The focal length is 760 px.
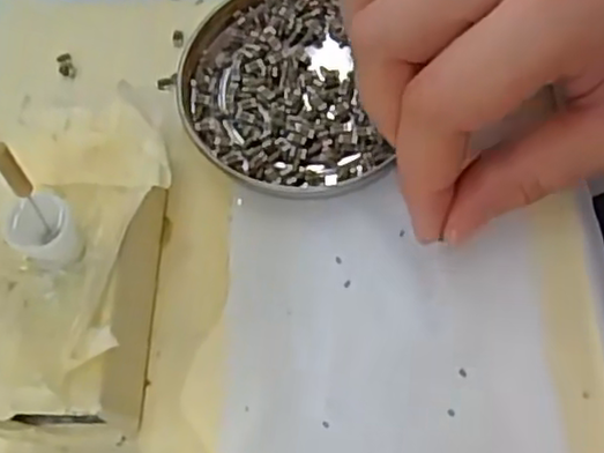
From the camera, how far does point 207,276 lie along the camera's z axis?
0.734ft

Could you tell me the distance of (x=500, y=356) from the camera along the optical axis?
0.678 ft

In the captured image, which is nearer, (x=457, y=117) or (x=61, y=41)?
(x=457, y=117)

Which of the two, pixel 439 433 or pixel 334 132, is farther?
pixel 334 132

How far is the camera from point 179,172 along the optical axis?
23.6cm

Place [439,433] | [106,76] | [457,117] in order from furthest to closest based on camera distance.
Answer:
[106,76]
[439,433]
[457,117]

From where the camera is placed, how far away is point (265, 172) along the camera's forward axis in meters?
0.229

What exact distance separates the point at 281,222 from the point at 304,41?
0.206ft

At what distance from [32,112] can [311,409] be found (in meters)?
0.109

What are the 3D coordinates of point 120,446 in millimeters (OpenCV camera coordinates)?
(-45, 54, 209)

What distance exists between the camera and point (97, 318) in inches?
7.35

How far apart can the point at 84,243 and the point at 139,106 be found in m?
0.040

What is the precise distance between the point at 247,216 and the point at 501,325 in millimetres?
78

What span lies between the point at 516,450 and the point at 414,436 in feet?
0.086

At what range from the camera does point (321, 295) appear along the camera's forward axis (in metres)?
0.219

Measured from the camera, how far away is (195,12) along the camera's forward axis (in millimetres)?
258

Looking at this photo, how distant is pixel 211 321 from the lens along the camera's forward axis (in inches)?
8.62

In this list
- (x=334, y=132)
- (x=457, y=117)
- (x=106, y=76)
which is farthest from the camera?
(x=106, y=76)

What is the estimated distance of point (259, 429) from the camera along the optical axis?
8.14 inches

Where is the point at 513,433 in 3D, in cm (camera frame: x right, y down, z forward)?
(5.5, 5.2, 20.1)

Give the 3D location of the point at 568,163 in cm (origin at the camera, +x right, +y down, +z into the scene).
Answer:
(7.0, -1.6, 19.5)

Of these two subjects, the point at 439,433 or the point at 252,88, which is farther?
the point at 252,88

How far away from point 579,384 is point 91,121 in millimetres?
147
